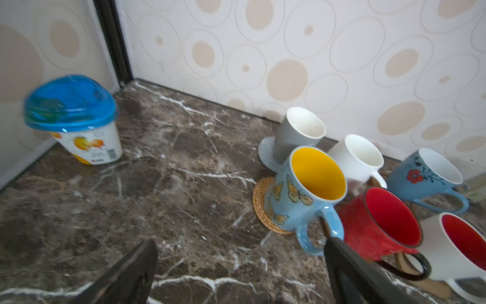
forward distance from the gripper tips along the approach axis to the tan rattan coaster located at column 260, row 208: 173 mm.
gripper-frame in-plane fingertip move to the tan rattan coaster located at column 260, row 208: 38 mm right, 137 mm down.
